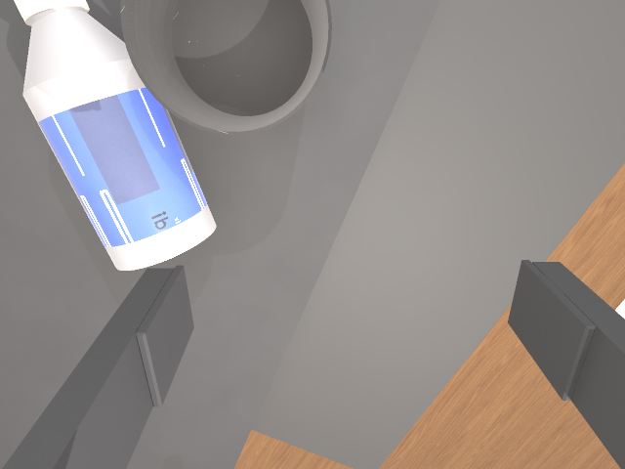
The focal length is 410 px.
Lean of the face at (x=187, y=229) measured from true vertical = 43°
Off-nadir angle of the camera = 20°
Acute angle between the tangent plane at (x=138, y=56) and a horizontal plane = 89°
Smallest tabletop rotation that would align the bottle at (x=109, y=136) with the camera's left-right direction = 73°
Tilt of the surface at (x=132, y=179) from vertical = 72°
